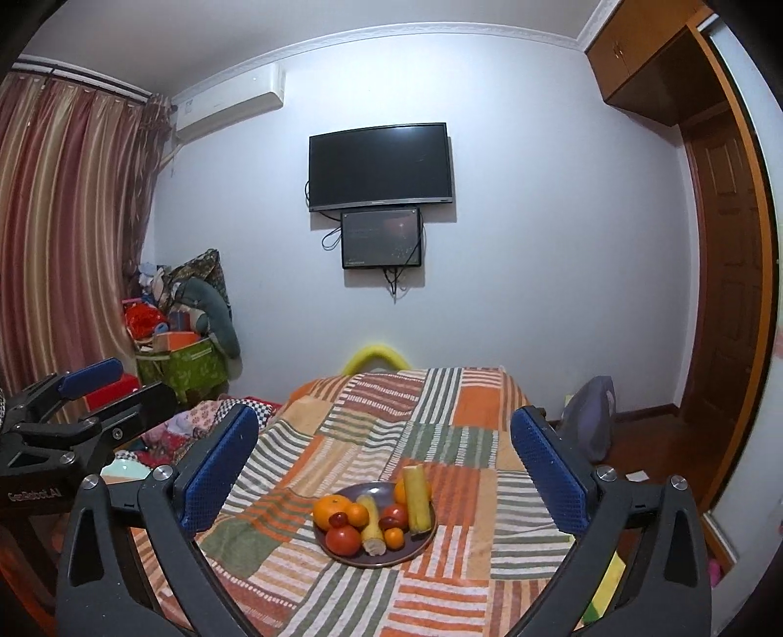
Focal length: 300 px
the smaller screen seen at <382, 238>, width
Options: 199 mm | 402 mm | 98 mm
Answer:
402 mm
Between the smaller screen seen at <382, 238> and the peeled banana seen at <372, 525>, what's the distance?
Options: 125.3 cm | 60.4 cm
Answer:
125.3 cm
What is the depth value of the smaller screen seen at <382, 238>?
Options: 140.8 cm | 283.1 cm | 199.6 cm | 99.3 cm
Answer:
140.8 cm
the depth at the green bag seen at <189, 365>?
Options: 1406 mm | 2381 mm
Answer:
1406 mm
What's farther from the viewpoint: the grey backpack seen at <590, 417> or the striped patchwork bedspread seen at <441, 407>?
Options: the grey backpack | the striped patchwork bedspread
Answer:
the grey backpack
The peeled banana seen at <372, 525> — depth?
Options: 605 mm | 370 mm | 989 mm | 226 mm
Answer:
370 mm
